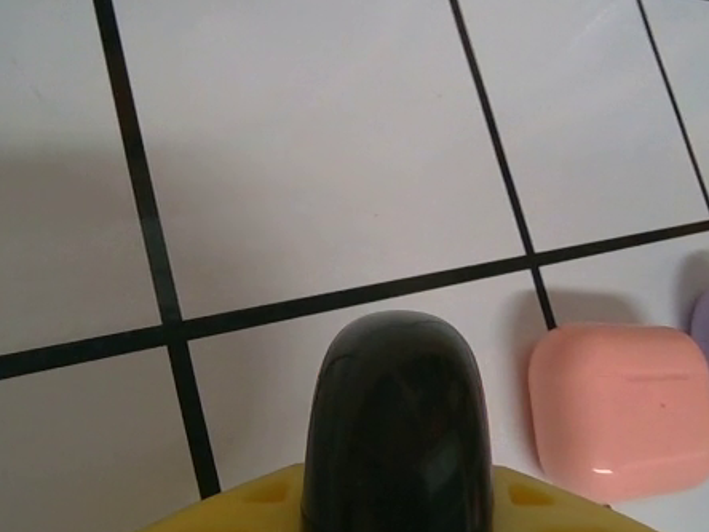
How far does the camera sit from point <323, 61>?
156 mm
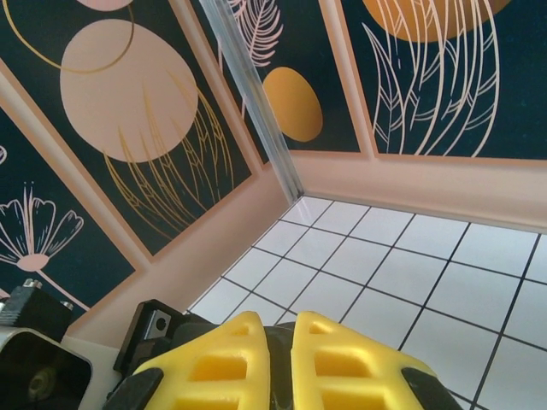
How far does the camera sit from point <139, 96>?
642 mm
